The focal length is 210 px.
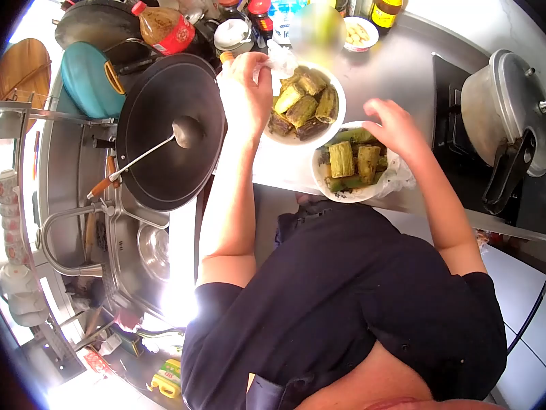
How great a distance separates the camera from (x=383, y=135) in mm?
309

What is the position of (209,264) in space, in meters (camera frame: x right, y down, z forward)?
(-0.097, 0.090, 0.300)

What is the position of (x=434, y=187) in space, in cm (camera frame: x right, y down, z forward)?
(26.2, -2.4, 26.8)

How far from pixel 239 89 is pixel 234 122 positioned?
0.05 meters

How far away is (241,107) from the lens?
250 millimetres

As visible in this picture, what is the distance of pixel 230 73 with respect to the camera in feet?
0.78

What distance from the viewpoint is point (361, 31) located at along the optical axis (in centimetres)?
36.7

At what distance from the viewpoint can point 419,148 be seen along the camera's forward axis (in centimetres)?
27.3

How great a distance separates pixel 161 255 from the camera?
35.21 inches

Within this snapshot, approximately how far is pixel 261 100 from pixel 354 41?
0.39 metres

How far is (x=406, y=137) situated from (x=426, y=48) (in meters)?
0.43

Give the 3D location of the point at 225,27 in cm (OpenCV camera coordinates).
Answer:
(-13.7, -44.7, 38.4)

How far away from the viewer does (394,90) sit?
0.44 meters

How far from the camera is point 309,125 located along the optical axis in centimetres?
43.4

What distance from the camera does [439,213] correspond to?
0.870 feet
